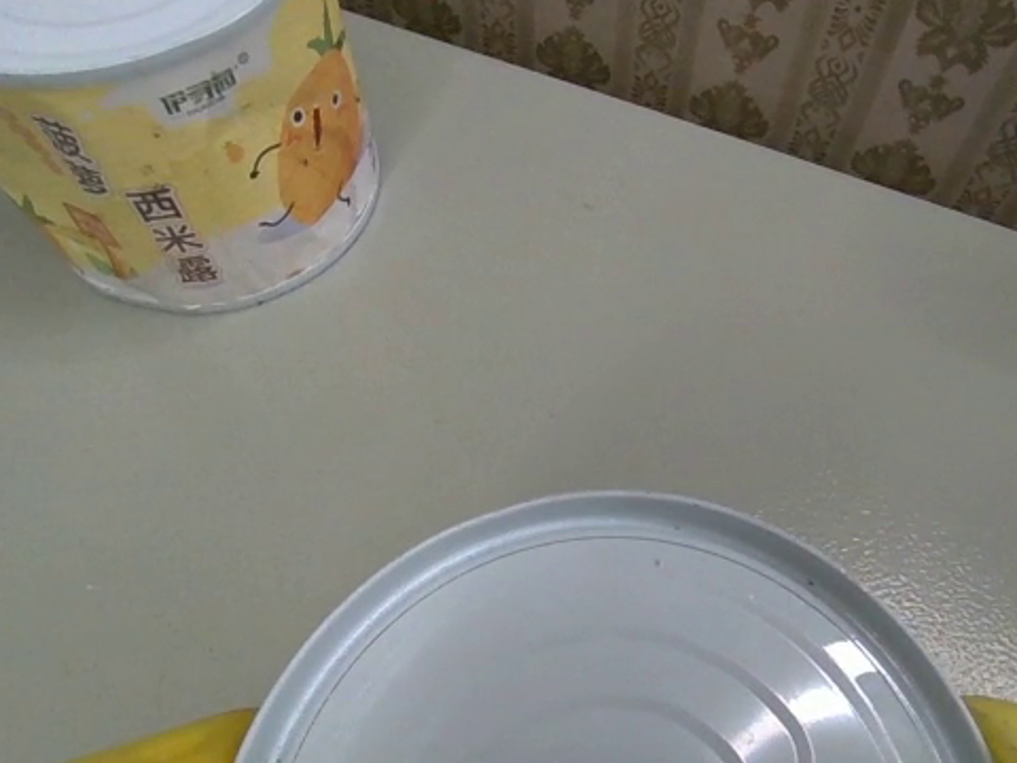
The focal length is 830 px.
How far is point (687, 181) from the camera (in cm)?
20.2
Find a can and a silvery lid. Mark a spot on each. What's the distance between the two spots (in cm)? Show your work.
Can: pixel (153, 90), depth ≈ 13.0 cm
Silvery lid: pixel (573, 666), depth ≈ 8.4 cm
Difference across the image ≈ 10.5 cm
Depth difference = 13.0 − 8.4 = 4.6 cm
Distance = √(difference across the image² + depth difference²) = √(10.5² + 4.6²) = 11.5 cm
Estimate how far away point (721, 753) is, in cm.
8.0
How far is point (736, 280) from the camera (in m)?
0.189
